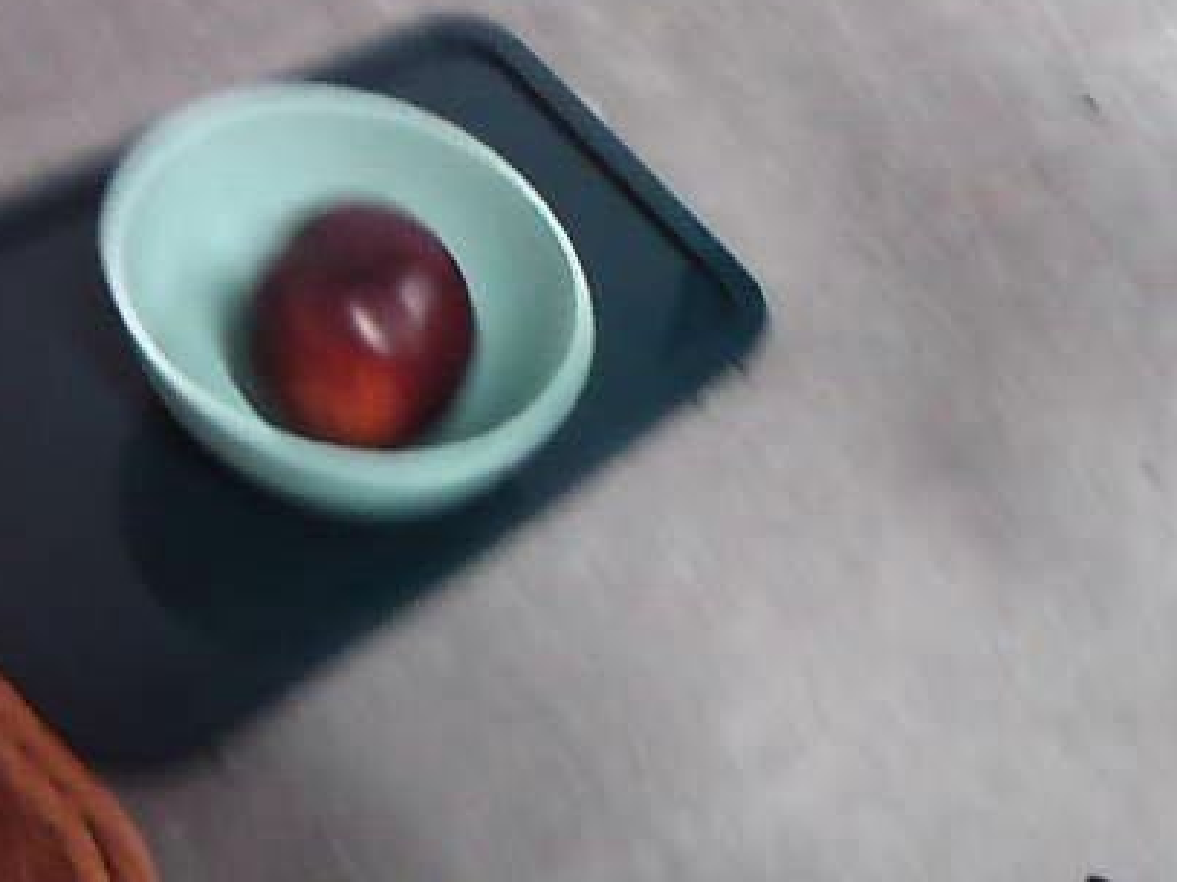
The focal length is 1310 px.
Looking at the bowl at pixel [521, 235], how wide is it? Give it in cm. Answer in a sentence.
The bowl at pixel [521, 235] is roughly 12.7 centimeters across.
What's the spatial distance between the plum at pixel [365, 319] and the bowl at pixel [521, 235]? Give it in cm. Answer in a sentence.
The Euclidean distance from the plum at pixel [365, 319] to the bowl at pixel [521, 235] measures 6.2 centimeters.
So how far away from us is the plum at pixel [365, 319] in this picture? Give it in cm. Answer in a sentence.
The photo places the plum at pixel [365, 319] at a depth of 34.6 centimeters.
